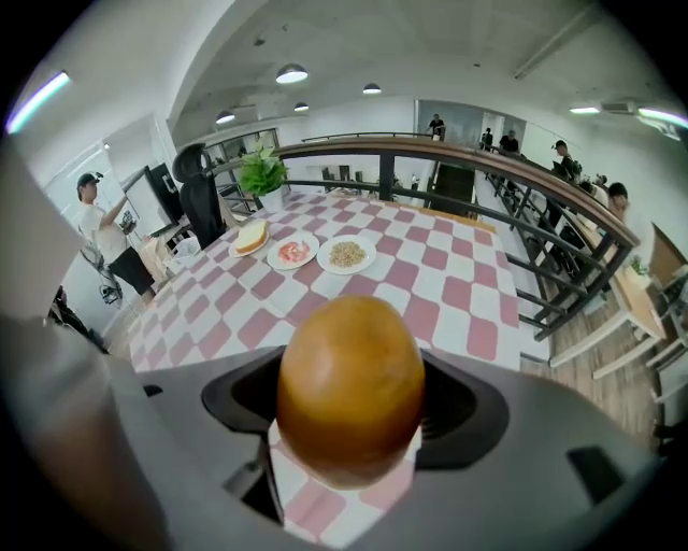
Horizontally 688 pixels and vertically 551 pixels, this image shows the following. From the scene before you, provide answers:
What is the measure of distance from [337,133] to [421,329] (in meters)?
7.57

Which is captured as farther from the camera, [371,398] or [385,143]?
[385,143]

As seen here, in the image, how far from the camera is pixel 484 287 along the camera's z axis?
308 millimetres

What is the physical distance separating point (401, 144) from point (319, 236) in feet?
1.72

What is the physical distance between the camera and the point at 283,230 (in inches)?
21.63

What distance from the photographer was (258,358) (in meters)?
0.08

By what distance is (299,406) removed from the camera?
6.5 centimetres

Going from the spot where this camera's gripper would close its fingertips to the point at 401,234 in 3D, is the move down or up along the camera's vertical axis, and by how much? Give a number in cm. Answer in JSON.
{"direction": "up", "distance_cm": 16.6}

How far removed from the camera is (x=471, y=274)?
0.34 meters

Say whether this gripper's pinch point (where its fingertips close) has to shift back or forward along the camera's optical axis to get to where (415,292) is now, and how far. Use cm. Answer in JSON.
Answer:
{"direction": "forward", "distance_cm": 22.0}

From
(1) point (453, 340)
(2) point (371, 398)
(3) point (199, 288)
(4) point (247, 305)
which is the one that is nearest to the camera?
(2) point (371, 398)

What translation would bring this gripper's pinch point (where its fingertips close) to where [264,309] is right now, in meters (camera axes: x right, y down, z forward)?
(-0.178, 0.033, 0.222)

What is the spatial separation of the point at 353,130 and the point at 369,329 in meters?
7.35

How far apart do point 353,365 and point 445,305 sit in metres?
0.30

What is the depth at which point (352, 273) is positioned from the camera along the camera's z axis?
0.38 meters

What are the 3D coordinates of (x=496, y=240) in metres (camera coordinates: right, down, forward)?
(0.491, -0.100, 0.416)

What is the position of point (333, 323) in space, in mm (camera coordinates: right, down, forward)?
(-8, 28, 83)

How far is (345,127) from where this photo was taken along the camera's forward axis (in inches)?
196.66

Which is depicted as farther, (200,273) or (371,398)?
(200,273)

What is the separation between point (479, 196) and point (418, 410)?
5049 mm

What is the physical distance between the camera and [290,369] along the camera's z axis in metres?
0.08

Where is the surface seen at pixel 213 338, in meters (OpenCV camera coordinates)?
(-0.301, 0.151, 0.281)

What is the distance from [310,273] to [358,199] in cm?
45.1

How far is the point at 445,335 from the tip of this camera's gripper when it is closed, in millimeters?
244

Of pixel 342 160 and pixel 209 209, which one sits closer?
pixel 209 209

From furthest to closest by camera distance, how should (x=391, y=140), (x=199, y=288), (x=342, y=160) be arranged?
1. (x=342, y=160)
2. (x=391, y=140)
3. (x=199, y=288)

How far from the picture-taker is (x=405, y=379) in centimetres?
6.9
